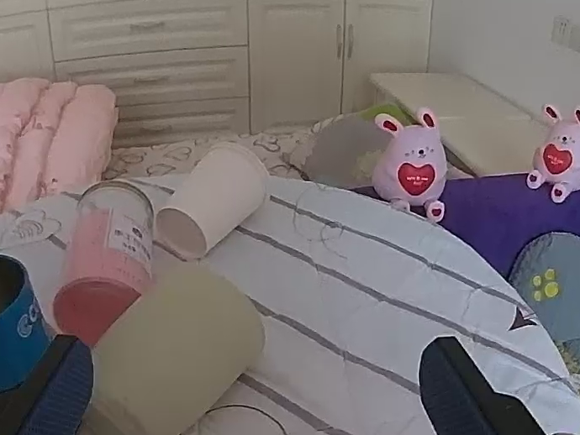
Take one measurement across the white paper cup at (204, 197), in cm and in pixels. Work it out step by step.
True size ≈ 6.4 cm
Endpoints: (184, 174), (233, 230)
Size in pixels = sqrt((233 - 184)^2 + (230 - 174)^2) = 74 px
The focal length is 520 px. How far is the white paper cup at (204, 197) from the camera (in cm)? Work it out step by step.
Depth = focal length * true size / size in pixels = 520 * 6.4 / 74 = 45.0 cm
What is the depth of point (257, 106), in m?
2.067
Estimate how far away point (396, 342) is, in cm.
33.2
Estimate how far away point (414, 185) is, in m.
0.715
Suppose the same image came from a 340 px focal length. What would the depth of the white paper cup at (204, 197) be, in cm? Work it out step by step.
Depth = focal length * true size / size in pixels = 340 * 6.4 / 74 = 29.4 cm
